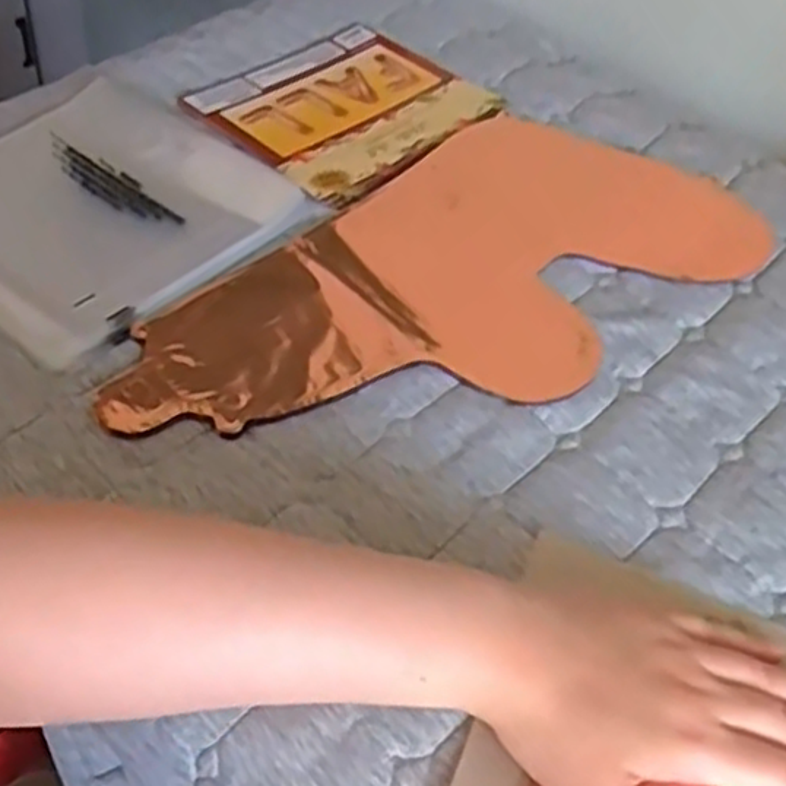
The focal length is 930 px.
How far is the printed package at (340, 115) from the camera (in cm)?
71.6
